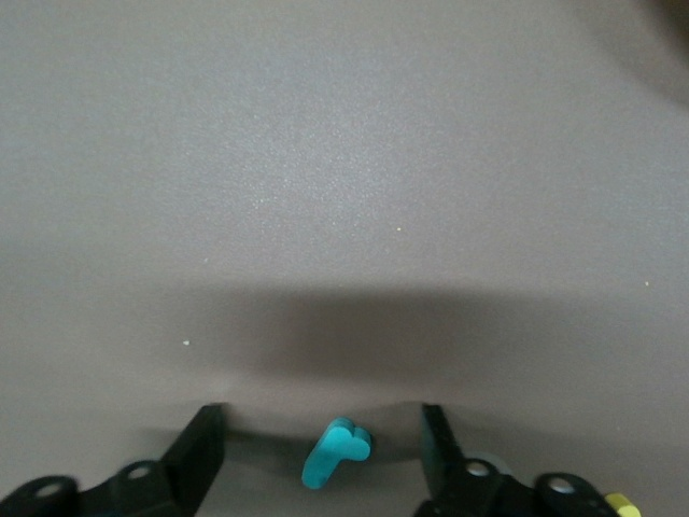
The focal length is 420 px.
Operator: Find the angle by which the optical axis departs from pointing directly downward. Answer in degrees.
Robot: Roughly 3°.
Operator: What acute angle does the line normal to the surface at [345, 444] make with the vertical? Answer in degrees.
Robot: Roughly 3°.
